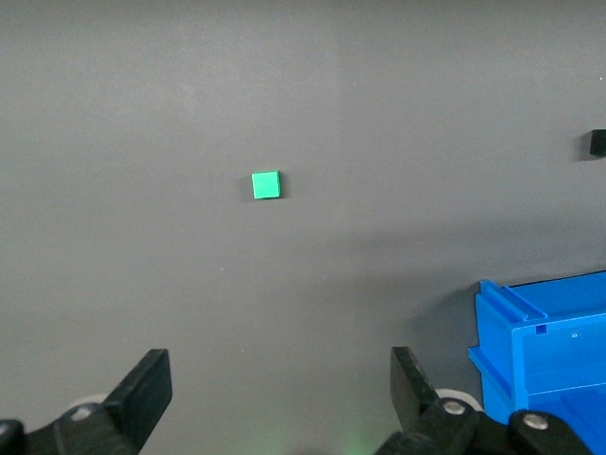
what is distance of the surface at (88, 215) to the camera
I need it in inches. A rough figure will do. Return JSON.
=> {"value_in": 23}
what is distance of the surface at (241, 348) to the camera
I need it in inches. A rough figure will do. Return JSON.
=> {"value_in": 25}
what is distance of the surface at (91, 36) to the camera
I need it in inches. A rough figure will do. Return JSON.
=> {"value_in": 20}
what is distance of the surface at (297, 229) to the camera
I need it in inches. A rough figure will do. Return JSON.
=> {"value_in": 23}
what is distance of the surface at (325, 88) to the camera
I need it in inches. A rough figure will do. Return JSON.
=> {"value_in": 21}
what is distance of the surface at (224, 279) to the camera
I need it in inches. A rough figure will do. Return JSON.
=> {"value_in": 23}
